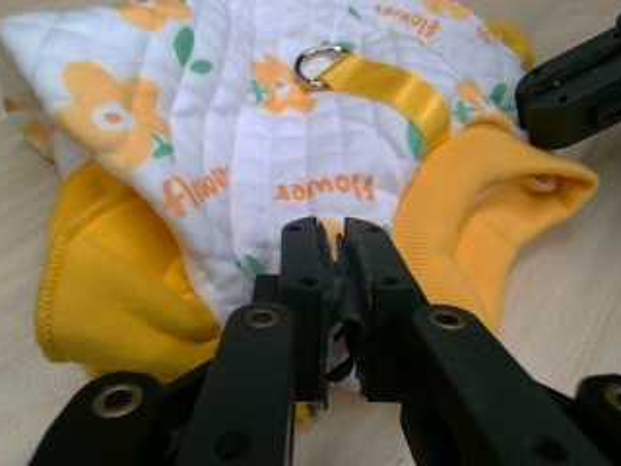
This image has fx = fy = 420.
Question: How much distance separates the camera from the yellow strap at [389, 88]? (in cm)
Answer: 13.7 cm

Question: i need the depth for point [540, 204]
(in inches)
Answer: 6.5 in

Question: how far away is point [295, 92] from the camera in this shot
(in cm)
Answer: 14.6 cm

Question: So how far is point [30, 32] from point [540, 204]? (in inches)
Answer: 6.9 in

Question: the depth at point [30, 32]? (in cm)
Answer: 10.5 cm

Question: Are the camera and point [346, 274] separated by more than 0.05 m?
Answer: yes

